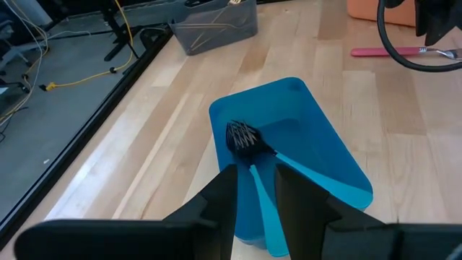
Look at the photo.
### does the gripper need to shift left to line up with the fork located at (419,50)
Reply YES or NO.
NO.

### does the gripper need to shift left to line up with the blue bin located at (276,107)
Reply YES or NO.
NO.

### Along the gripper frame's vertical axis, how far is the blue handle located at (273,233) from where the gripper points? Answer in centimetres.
It's 8.8 centimetres down.

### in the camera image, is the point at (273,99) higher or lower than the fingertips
The point at (273,99) is higher in the camera image.

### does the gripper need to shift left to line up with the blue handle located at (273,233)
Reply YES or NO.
NO.

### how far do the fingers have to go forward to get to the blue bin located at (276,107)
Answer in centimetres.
22.9 centimetres forward.

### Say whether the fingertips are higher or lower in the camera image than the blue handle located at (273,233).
In the camera image, the fingertips appear higher than the blue handle located at (273,233).

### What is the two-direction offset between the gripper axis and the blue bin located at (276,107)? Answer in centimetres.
It's 5.1 centimetres right and 2.4 centimetres down in the gripper's frame.

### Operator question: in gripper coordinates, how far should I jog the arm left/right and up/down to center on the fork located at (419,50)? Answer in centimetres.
The sideways and vertical offset from the gripper's axis to the fork located at (419,50) is 28.9 centimetres right and 5.3 centimetres up.

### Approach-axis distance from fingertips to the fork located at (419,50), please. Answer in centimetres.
Close to 29.9 centimetres.

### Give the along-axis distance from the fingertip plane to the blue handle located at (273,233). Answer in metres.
Looks like 0.055 metres.

